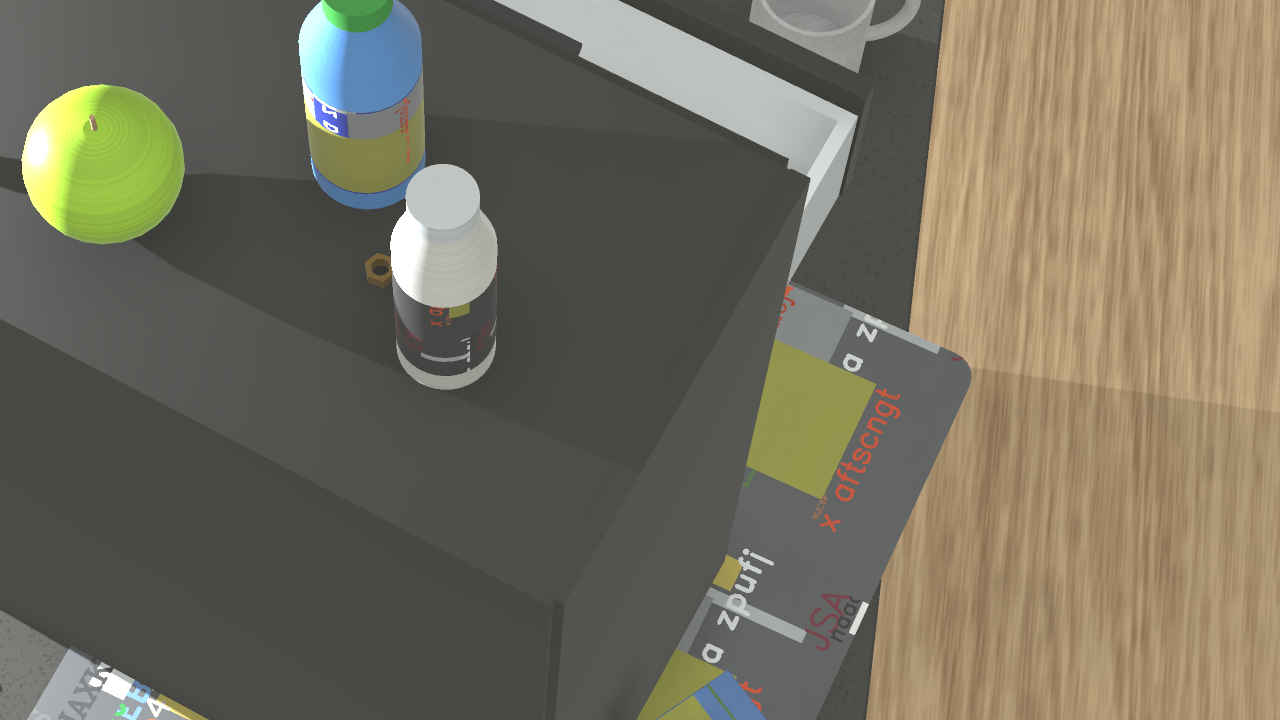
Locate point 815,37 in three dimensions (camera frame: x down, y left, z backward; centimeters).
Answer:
(-20.7, -11.3, -184.0)

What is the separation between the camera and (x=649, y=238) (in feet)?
4.304

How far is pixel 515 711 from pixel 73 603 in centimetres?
37.3

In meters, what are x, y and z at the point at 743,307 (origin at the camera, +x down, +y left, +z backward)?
(-0.024, -0.048, -1.322)

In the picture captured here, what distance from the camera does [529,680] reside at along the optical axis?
1.341 meters

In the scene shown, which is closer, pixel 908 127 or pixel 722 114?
pixel 722 114

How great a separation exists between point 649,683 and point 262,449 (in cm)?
51.3

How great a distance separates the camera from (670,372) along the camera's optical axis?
50.57 inches

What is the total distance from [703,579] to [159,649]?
326 mm

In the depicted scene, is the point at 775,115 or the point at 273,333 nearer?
the point at 273,333

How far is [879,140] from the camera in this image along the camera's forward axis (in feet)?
6.311

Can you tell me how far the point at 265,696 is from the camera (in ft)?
5.297

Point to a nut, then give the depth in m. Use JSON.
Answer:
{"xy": [375, 262], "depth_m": 1.295}

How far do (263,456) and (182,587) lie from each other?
27.2 centimetres

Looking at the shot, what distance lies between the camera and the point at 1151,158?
2.661 metres

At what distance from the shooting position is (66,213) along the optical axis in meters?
1.252

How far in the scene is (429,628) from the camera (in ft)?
4.430

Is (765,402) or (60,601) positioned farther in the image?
(765,402)
